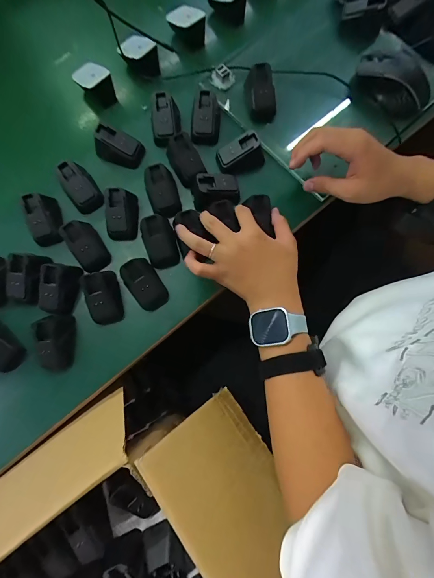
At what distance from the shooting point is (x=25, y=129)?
72.1 cm

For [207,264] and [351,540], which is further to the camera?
[207,264]

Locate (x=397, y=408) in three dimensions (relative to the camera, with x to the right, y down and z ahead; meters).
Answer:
(0.143, 0.095, 0.236)

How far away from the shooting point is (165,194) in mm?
420

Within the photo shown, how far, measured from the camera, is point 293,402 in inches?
13.43

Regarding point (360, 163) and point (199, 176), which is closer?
point (360, 163)

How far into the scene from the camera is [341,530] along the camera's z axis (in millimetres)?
219

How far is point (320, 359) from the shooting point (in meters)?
0.35

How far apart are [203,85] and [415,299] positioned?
17.70 inches

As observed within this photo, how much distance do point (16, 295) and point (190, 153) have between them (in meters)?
0.31

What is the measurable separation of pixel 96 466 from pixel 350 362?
1.003ft

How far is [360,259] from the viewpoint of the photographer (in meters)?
0.47

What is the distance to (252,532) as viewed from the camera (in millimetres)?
316

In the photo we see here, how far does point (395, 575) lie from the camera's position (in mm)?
177

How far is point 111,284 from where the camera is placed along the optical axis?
40.2cm

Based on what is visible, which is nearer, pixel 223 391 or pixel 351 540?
pixel 351 540

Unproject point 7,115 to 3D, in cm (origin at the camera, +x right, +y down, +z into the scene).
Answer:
(-48.9, -40.6, 69.7)

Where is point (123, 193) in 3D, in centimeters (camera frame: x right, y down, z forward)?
(-13.0, -13.3, 41.8)

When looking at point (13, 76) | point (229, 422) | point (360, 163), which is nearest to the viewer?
point (360, 163)

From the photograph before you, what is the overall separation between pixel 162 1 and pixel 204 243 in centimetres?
68.5

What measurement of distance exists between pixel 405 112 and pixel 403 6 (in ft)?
0.55

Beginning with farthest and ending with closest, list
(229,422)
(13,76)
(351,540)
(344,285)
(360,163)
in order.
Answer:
(13,76) → (344,285) → (229,422) → (360,163) → (351,540)

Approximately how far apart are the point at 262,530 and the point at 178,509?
10.7cm
